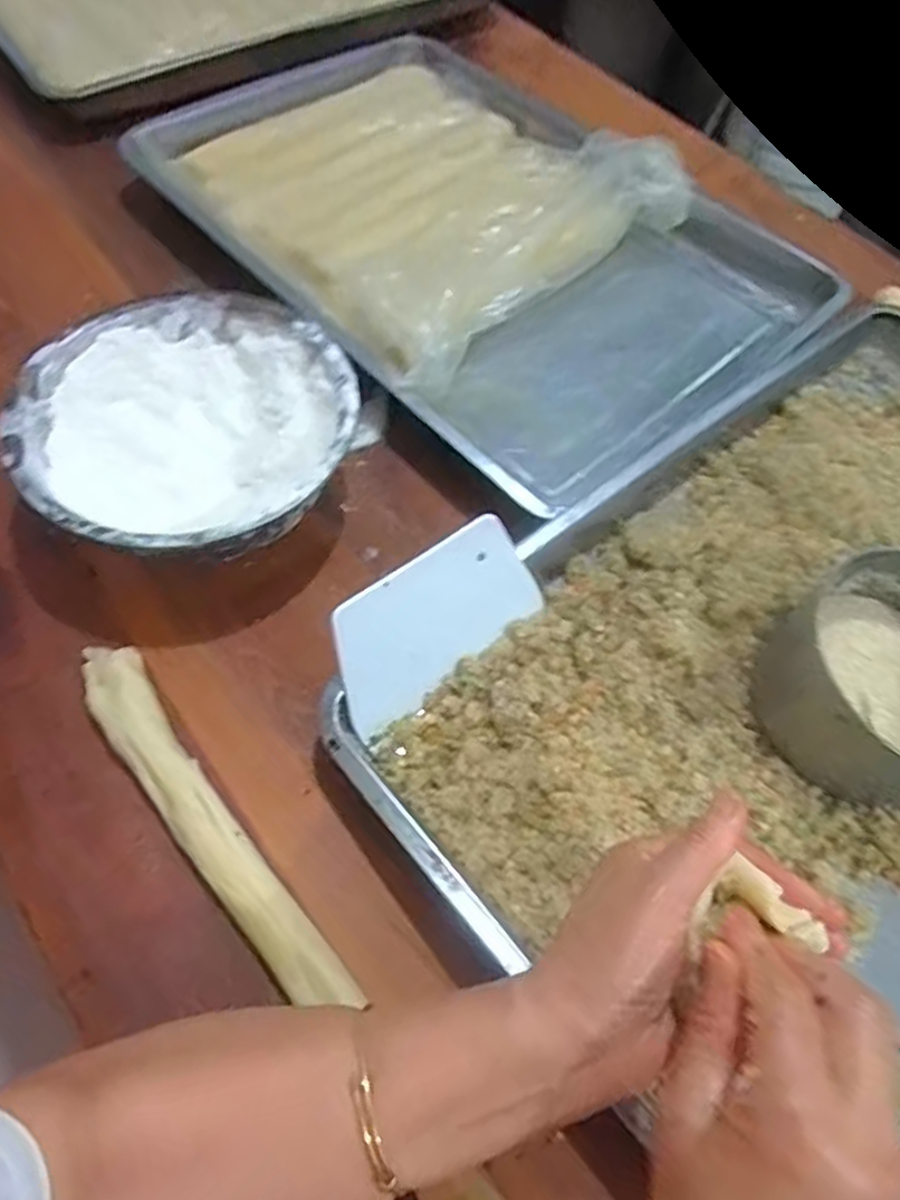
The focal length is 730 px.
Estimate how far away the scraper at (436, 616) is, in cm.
45.1
